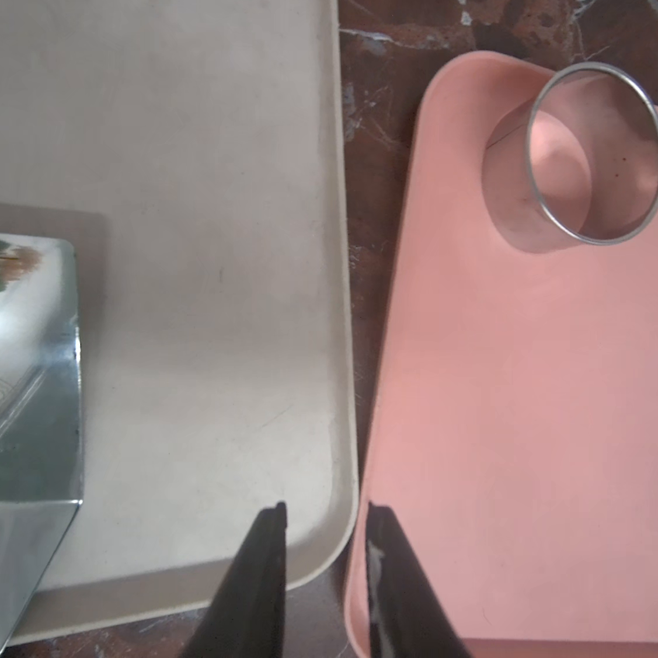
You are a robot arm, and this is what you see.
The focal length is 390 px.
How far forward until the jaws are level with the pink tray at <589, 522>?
7.3 centimetres
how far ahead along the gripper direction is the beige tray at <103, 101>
11.4 centimetres
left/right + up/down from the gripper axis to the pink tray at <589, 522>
Right 14.0 centimetres; down 10.0 centimetres
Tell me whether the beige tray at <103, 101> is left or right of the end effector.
Left
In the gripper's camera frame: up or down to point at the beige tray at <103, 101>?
Up
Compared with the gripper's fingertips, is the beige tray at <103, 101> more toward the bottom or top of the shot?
Top
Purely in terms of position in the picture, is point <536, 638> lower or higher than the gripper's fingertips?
Lower
